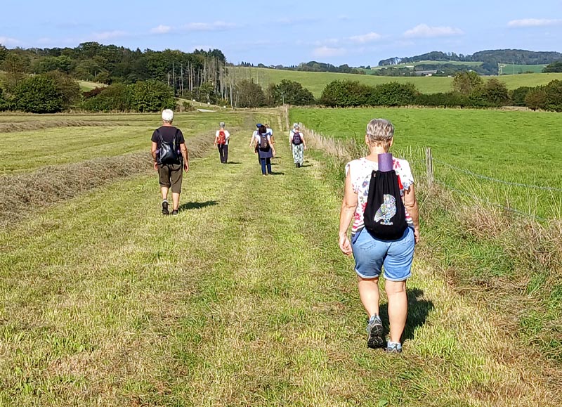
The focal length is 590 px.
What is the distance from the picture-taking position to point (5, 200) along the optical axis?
38.2 ft

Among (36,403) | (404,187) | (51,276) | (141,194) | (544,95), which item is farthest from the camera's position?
(544,95)

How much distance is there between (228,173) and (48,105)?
6738cm

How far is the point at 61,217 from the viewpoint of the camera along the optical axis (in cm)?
1121

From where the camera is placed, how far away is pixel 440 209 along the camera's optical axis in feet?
32.3

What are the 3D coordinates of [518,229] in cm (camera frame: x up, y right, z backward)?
(-31, 285, -712)

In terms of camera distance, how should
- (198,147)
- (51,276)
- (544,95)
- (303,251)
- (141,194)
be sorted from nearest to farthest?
(51,276), (303,251), (141,194), (198,147), (544,95)

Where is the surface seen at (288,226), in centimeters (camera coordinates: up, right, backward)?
(-41, 13, -1044)

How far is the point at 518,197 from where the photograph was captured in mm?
11000

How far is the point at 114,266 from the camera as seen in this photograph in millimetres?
7578

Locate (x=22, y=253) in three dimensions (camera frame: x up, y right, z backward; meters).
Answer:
(-0.69, -3.59, -8.26)

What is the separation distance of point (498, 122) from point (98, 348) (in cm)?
5508

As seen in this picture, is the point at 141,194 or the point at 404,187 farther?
the point at 141,194

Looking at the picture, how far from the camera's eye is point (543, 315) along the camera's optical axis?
18.3ft

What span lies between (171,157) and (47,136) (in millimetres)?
29017

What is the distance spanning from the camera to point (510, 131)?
154 feet

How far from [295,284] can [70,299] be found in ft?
8.14

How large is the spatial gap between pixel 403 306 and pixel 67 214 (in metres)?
8.39

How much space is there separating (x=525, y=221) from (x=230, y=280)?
367 cm

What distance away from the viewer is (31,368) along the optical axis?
4504 mm

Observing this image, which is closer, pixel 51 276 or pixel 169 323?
pixel 169 323

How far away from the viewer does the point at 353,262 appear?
26.1 ft
